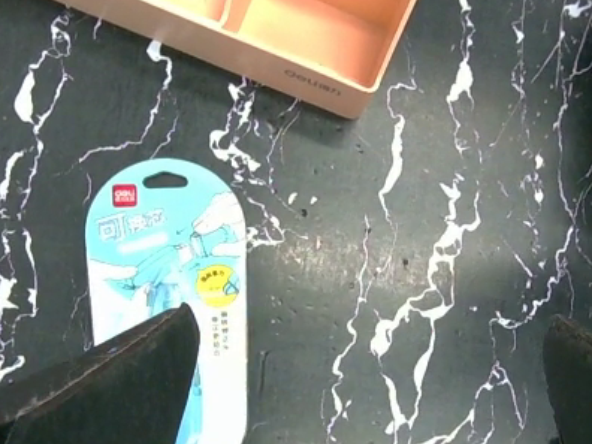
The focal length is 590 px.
Query: If the hand keeps moving straight where it points, how far until the fingertips are level with the pale blue oval case at pixel 165,292?
Result: Approximately 3.8 inches.
Query: Should you shift left or right to be lined up with the pale blue oval case at pixel 165,292?
Result: Left, judging by the image.
